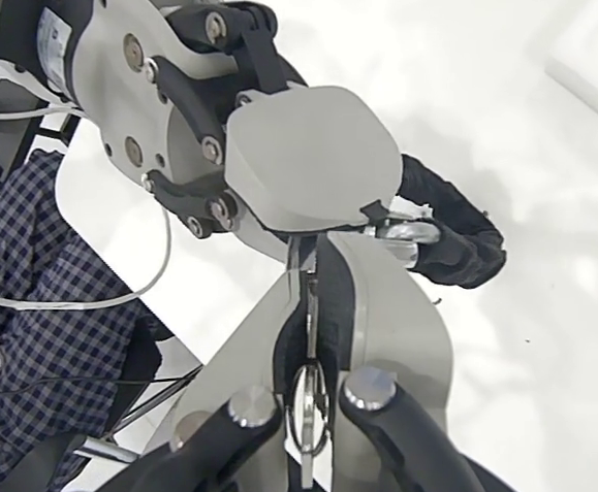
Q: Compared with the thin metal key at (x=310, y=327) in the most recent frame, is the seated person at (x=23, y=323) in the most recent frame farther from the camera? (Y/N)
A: Y
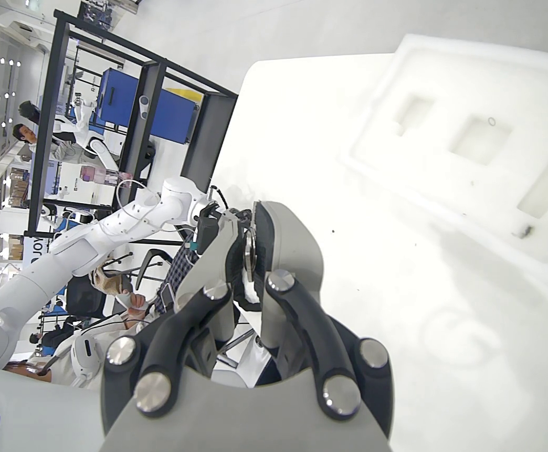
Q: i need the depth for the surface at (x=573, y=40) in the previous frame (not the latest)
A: 0.335 meters
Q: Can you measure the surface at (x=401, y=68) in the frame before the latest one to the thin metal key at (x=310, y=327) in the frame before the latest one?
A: 0.377 meters
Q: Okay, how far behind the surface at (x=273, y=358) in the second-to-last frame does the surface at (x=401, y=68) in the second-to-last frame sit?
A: 0.338 meters
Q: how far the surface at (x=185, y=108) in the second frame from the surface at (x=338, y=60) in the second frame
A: 2.037 meters
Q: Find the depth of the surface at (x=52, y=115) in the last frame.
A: 0.862 meters
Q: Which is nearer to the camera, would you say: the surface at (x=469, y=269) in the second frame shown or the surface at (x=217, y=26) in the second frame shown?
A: the surface at (x=469, y=269) in the second frame shown
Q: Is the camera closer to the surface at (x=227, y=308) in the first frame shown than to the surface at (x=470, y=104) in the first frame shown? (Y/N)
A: N
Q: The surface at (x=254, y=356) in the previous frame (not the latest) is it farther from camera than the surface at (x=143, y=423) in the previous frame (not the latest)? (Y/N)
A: N
